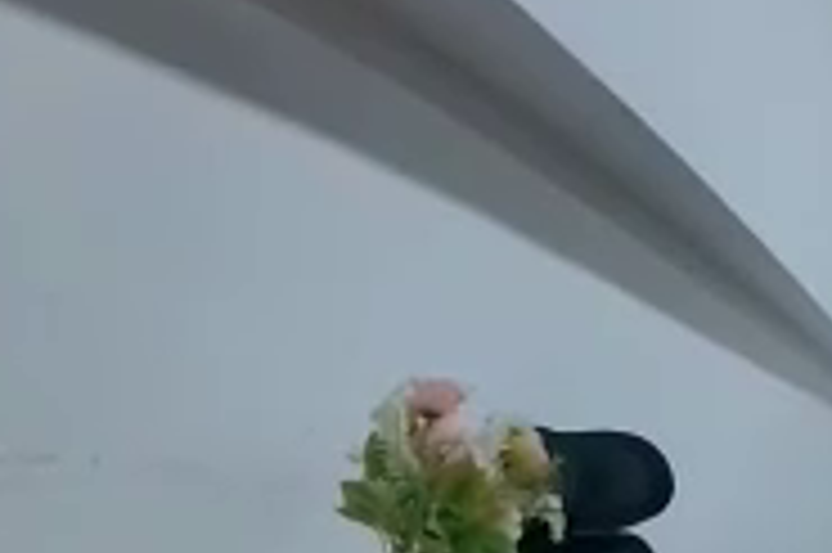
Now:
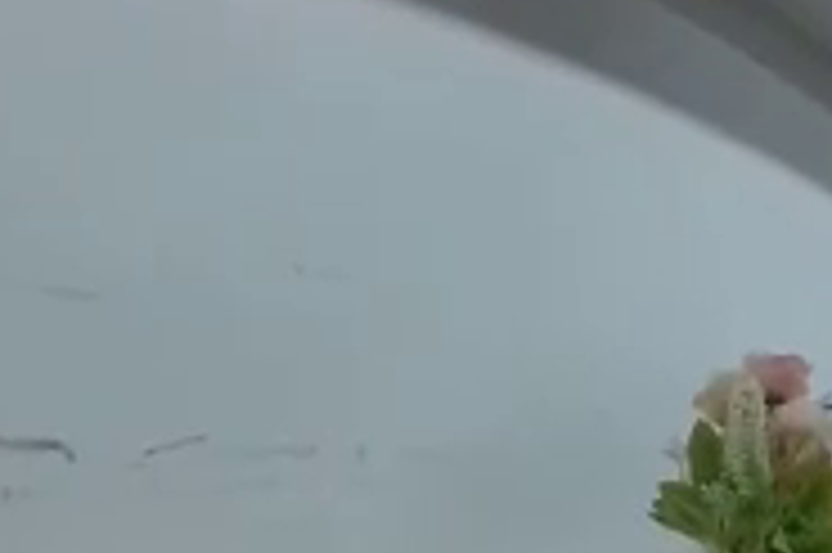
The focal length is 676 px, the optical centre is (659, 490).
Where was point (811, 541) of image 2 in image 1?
[461, 525]
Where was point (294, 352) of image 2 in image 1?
[36, 370]
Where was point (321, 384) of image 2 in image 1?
[58, 398]
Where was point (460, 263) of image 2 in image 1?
[185, 294]
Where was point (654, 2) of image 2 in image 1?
[374, 70]
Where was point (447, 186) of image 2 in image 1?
[176, 227]
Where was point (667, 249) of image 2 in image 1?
[373, 286]
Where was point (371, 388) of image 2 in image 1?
[101, 403]
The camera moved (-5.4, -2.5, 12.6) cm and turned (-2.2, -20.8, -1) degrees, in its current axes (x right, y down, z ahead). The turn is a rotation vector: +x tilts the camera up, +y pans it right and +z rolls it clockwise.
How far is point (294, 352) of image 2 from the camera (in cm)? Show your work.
In image 1: (36, 370)
Lens distortion: too large to triangulate
Depth ≈ 44.9 cm
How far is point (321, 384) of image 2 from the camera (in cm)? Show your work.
In image 1: (58, 398)
Lens distortion: too large to triangulate
Depth ≈ 46.7 cm
